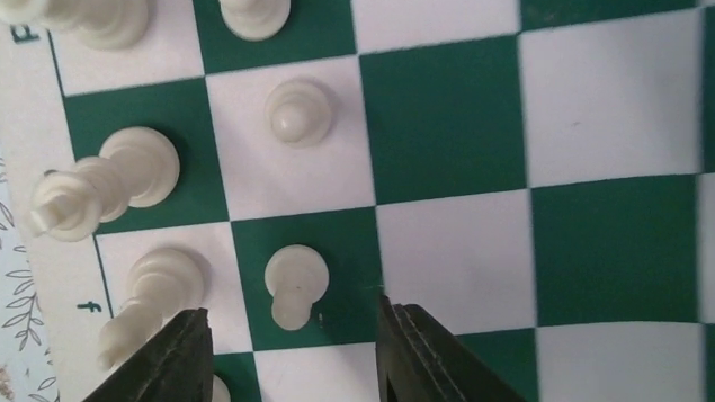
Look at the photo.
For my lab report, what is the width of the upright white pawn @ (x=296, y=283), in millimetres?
15 millimetres
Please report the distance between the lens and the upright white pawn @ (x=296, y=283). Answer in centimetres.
11.5 centimetres
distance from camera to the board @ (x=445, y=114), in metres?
0.115 metres
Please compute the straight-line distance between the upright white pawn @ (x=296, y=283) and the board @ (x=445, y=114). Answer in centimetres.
5.3 centimetres
